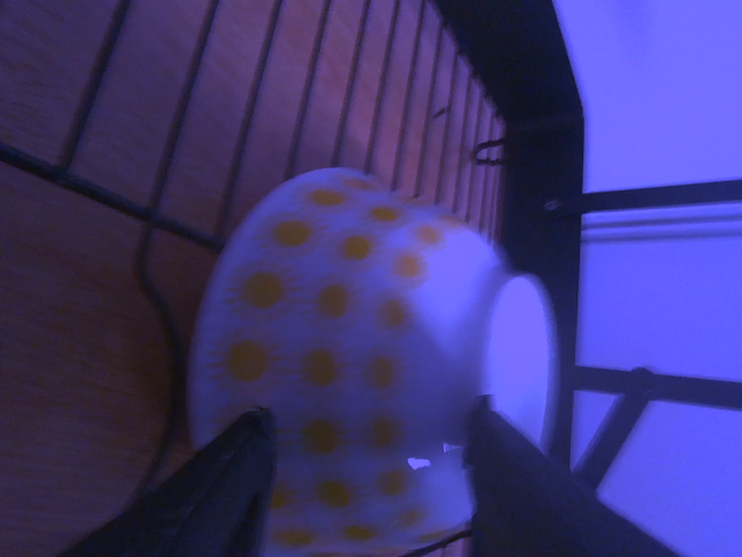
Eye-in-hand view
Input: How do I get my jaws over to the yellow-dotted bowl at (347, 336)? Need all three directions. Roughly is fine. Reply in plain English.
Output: Relative to the jaws and in their own frame, the yellow-dotted bowl at (347, 336) is 0 cm left, 2 cm up and 1 cm forward.
